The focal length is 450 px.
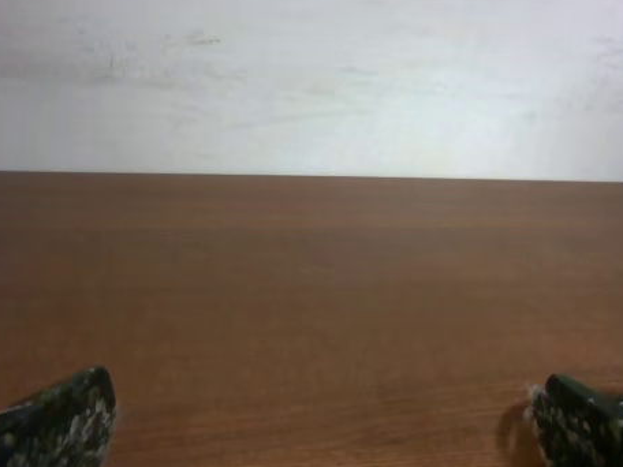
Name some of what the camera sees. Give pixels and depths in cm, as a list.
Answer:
- pale wall [335, 73]: 55.8 cm

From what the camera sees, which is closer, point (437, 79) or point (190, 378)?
point (190, 378)

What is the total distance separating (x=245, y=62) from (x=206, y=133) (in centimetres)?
10.3

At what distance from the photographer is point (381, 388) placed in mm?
305

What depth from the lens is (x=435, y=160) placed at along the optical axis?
630 mm

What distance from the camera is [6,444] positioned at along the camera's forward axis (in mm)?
66

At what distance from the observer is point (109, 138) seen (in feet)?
1.878

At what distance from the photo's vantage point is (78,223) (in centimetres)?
47.2

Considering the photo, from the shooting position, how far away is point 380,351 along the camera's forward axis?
0.336 meters

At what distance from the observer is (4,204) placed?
495 mm

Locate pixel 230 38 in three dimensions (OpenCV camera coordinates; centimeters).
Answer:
(-9.5, -22.9, 52.8)

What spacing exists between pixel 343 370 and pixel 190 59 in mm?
411

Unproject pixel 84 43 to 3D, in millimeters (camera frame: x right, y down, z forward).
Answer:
(-257, -217, 516)

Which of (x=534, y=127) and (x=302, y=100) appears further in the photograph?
(x=534, y=127)

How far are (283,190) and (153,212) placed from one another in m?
0.160

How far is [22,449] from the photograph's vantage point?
6.9 centimetres

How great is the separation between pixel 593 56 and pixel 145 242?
0.613 metres
